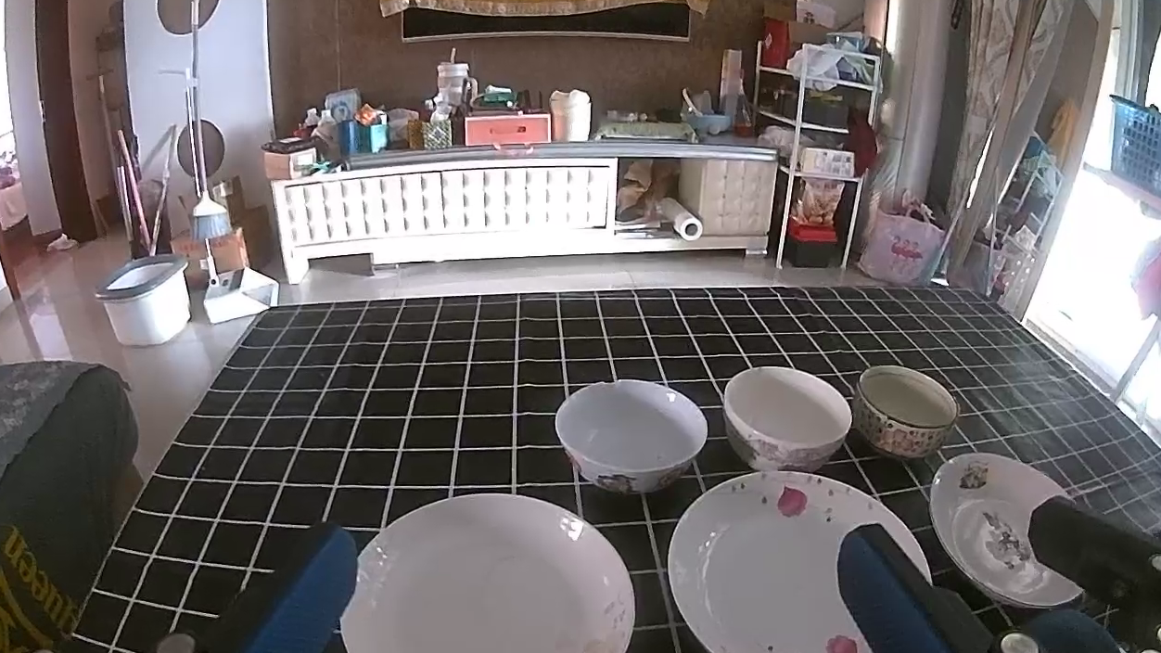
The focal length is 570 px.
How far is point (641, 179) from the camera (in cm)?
208.6
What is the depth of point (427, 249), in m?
1.866
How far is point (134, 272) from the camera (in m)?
1.427
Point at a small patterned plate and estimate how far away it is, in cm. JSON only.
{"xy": [988, 525], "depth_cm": 39.8}
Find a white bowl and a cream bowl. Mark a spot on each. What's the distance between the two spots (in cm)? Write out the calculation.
White bowl: pixel (631, 430), depth: about 48.1 cm
Cream bowl: pixel (787, 418), depth: about 49.8 cm
Offset across the image: about 14.5 cm
Depth offset = 49.8 - 48.1 = 1.7 cm
Total distance = sqrt(offset across the image^2 + depth offset^2) = sqrt(14.5^2 + 1.7^2) = 14.6 cm
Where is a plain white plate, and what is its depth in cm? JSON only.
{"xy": [489, 608], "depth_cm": 33.9}
